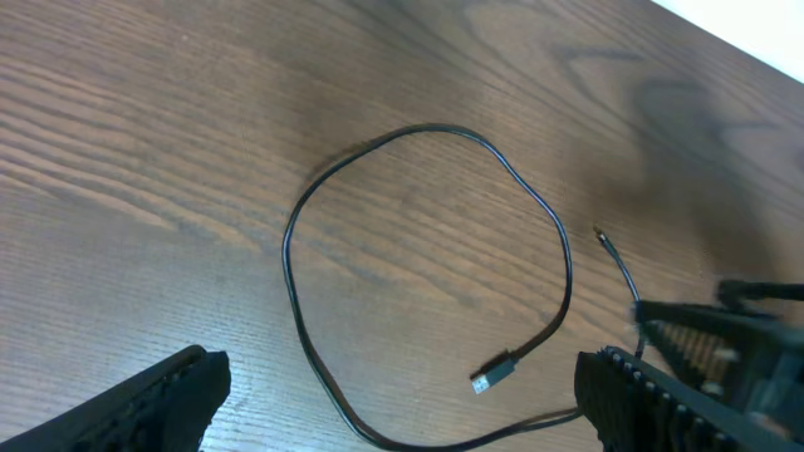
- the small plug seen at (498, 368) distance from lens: 347 millimeters.
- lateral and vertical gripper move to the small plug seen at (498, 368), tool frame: Right: 80 millimeters; down: 189 millimeters.
